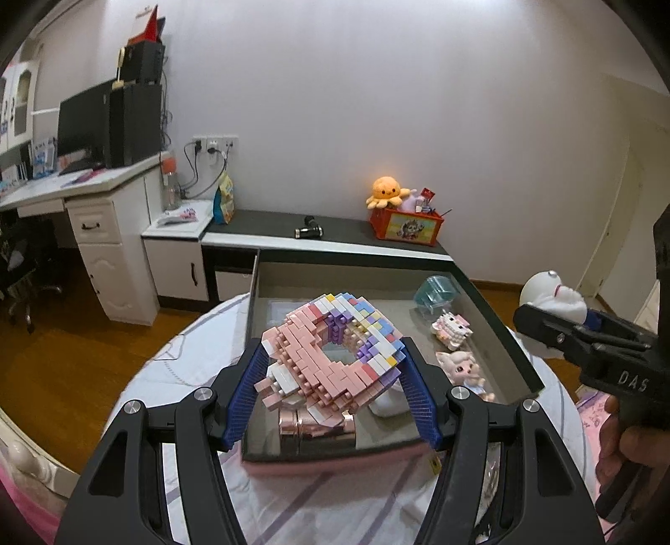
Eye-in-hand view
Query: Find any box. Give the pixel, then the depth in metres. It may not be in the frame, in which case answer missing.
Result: (494, 331), 0.26 m
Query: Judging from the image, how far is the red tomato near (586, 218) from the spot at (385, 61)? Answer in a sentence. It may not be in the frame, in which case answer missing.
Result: missing
